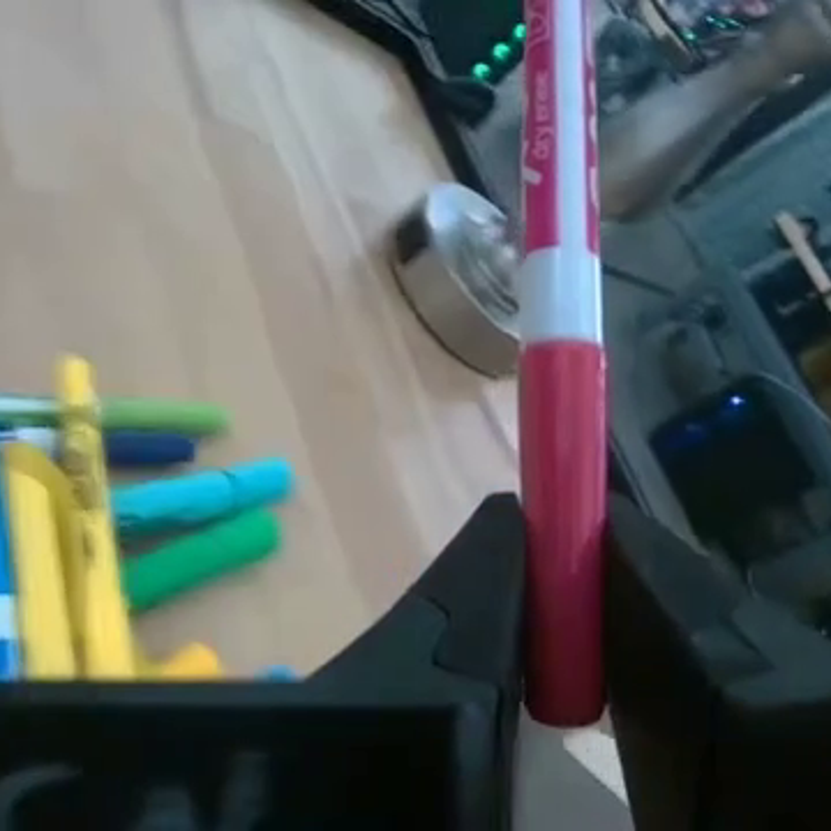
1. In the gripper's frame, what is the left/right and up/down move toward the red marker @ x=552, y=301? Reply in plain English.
0.2 cm to the left and 3.5 cm up, then it's aligned.
